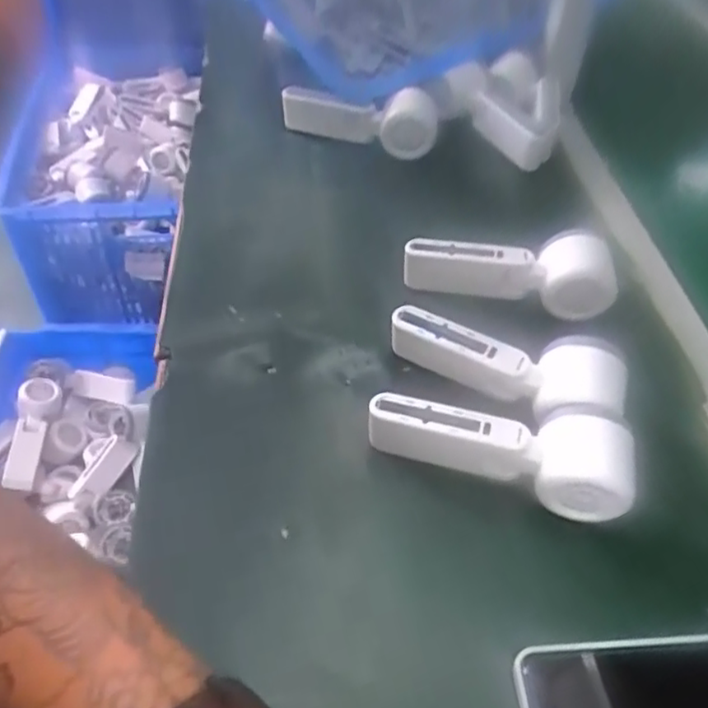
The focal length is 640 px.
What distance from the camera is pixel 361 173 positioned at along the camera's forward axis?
0.66 m

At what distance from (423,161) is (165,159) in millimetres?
524

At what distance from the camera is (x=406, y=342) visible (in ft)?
1.51

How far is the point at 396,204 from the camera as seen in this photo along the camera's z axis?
2.268 feet

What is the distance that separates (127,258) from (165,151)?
0.18 meters

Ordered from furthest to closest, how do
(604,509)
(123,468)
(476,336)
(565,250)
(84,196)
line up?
(84,196) > (123,468) > (565,250) > (476,336) > (604,509)

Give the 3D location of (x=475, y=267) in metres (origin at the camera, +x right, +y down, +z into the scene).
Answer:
(0.096, -0.069, 0.507)

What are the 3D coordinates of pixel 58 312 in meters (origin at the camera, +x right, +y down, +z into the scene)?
(-0.528, -0.074, 1.141)

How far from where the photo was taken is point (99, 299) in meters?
1.11

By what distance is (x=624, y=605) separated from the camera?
404 millimetres

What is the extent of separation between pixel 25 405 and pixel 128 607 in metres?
0.67

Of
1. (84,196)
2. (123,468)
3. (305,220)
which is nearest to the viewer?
(305,220)

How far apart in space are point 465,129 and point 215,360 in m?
0.39

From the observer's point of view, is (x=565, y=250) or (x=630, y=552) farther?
(x=565, y=250)

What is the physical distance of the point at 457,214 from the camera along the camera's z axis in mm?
736

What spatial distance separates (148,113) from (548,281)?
0.83m

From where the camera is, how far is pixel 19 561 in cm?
28.2

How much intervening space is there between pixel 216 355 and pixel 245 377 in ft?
0.14

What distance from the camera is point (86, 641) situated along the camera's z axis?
263 mm

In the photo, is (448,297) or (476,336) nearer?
(476,336)

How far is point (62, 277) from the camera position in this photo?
1091 mm

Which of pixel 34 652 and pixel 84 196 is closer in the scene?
pixel 34 652

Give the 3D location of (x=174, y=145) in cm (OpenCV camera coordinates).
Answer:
(-29.7, -34.6, 106.0)
